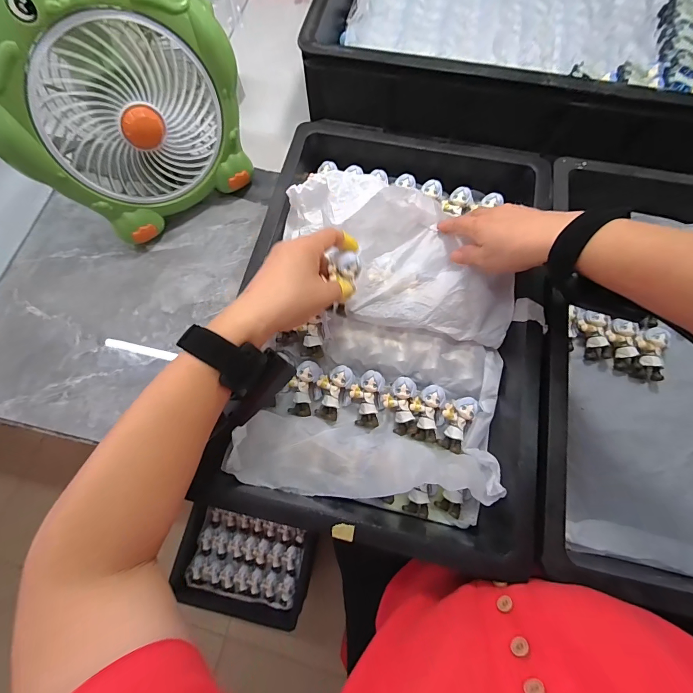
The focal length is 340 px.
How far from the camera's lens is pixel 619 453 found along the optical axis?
0.38m

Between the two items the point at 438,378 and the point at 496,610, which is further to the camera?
the point at 438,378

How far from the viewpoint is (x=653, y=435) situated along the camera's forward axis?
1.262ft

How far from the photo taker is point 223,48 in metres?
0.38

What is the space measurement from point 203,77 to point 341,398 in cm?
39.3

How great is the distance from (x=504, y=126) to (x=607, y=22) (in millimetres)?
258

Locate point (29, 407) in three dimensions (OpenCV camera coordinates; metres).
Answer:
(-0.399, 0.076, 0.431)

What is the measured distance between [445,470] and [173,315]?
0.39 metres

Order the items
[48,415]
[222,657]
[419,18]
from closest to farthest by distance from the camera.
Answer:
[48,415] → [419,18] → [222,657]

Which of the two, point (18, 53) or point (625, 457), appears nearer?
point (18, 53)

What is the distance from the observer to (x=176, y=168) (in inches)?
17.52

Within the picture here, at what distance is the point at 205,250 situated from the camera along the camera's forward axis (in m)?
0.48

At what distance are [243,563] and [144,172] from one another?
3.014 ft

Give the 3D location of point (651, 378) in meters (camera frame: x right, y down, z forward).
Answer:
(0.356, 0.037, 0.398)

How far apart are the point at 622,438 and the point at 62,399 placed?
2.193 feet

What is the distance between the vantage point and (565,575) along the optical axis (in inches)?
10.61

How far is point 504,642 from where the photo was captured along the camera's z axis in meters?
0.23

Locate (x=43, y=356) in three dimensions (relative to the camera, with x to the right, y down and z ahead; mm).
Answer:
(-398, 13, 449)

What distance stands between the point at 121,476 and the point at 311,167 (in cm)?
41.0

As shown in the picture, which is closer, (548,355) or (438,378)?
(548,355)

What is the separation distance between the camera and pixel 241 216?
0.50 meters

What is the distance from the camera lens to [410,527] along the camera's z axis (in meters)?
0.36

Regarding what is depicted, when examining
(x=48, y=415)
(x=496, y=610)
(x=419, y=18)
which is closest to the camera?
(x=496, y=610)
